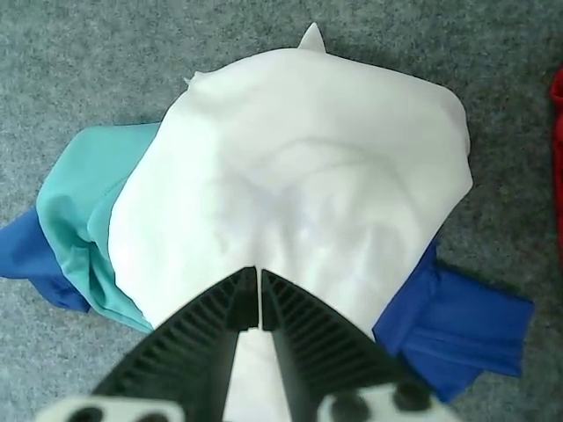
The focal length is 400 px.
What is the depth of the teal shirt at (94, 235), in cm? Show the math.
True size ~ 11.5 cm
Opposite edges: (92, 307), (99, 126)
Size in the image = sqrt((99 - 92)**2 + (307 - 126)**2) = 181 px
Distance from the camera = focal length * true size / size in the image = 400 * 11.5 / 181 = 25.4 cm
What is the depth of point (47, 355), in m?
0.311
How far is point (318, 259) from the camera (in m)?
0.213
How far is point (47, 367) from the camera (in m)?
0.311
